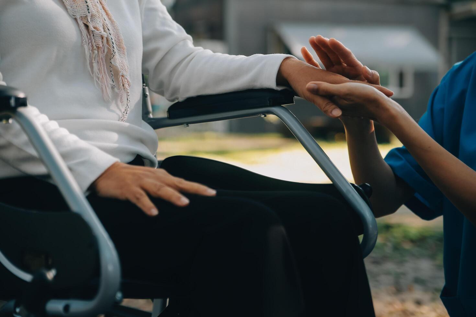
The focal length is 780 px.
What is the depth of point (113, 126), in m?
1.279
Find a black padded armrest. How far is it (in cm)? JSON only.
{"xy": [230, 102], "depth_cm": 133.0}
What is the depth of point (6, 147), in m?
1.146
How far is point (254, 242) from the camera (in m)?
1.053
